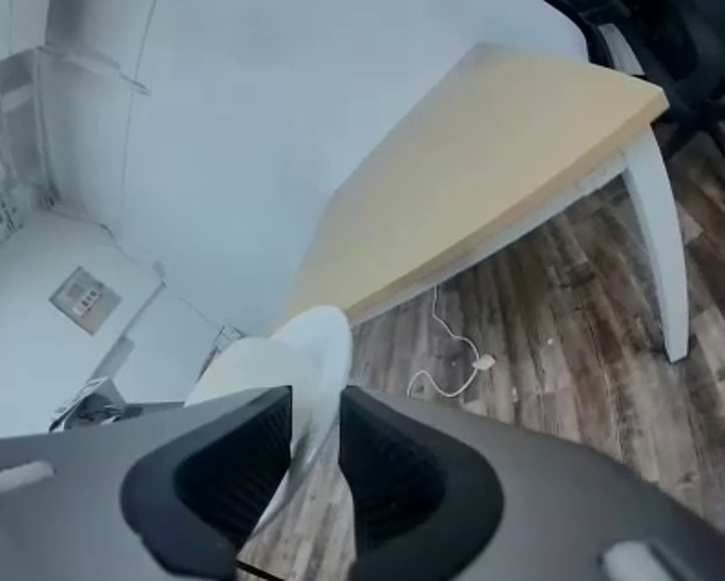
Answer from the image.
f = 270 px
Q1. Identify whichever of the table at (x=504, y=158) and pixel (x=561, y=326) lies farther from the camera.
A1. pixel (x=561, y=326)

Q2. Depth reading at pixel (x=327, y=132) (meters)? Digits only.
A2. 1.174

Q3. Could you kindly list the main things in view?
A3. Table, black chair, white cable, wood-look floor, white wall, gripper, white rounded object

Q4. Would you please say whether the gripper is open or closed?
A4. Partly open

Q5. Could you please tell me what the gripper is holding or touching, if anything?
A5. It appears to be holding a smooth white object with a rounded edge.

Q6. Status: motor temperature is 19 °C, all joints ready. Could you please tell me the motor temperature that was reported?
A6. 19 °C

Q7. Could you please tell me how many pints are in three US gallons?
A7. 24 pints

